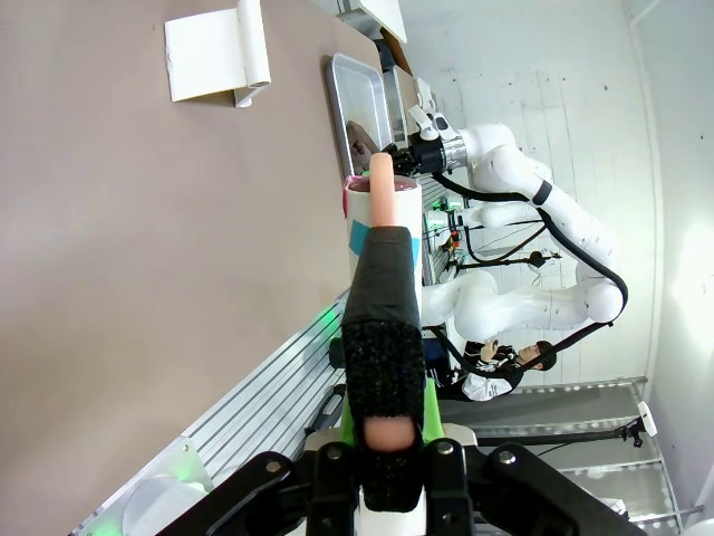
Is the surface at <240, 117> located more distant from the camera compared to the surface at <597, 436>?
No.
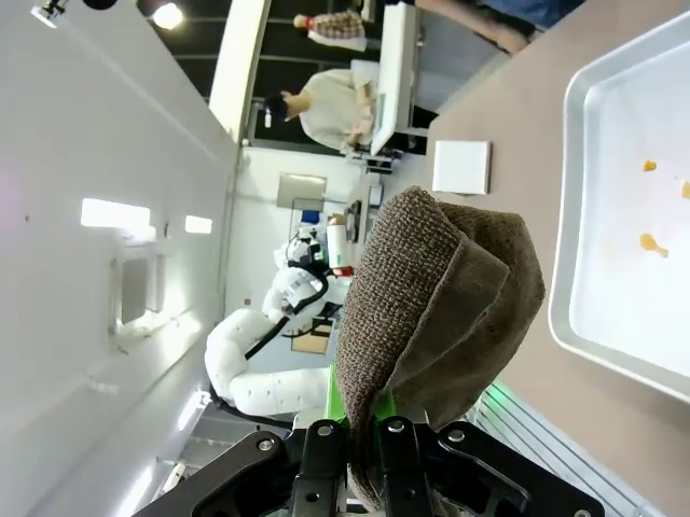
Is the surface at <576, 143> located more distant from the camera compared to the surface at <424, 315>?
Yes.
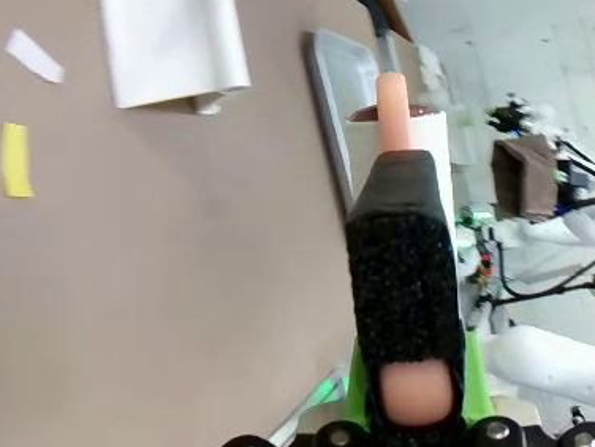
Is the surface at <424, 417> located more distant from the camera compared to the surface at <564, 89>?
No.
